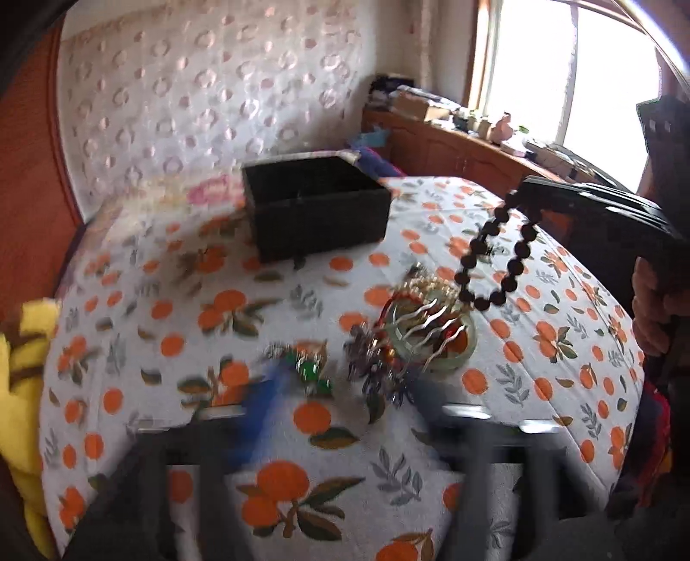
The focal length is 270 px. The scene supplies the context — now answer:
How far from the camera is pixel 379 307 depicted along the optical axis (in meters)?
0.20

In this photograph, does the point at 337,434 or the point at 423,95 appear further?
the point at 423,95

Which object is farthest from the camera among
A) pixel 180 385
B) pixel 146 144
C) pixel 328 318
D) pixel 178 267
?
pixel 146 144

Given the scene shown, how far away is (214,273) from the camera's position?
216 mm

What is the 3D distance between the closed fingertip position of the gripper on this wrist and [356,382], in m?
0.03

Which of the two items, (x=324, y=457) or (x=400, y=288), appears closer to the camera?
(x=324, y=457)

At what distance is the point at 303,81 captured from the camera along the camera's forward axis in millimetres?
1509

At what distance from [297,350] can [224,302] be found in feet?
0.24

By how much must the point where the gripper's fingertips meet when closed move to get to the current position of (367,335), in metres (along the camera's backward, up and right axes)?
(-0.036, 0.009, 0.015)

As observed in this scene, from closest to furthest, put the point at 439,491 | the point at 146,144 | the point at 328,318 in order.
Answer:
the point at 439,491, the point at 328,318, the point at 146,144

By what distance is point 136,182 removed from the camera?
139.5 centimetres

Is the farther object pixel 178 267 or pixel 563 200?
pixel 178 267

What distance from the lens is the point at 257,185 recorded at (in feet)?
0.93

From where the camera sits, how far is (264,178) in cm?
28.2

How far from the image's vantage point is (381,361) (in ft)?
0.52

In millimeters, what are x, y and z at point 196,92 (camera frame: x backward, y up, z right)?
(-1220, 1384, -1019)

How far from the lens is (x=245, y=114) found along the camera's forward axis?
1.52m

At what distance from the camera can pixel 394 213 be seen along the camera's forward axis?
314 mm

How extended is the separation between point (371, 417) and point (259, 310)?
0.11 metres

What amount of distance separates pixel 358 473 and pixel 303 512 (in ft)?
0.12

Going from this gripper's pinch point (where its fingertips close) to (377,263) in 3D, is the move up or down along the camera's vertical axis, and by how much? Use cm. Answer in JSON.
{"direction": "up", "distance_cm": 6.3}

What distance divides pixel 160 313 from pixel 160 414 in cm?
8.8

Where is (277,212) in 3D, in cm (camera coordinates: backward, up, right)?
(-19.6, 6.3, -5.2)

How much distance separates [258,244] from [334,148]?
2158 millimetres

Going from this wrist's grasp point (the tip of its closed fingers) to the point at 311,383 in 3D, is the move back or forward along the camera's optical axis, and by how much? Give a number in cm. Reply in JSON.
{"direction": "forward", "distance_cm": 2.4}

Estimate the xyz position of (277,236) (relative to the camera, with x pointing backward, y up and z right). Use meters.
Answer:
(-0.212, 0.048, -0.056)

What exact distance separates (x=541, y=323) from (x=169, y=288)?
1.134 feet
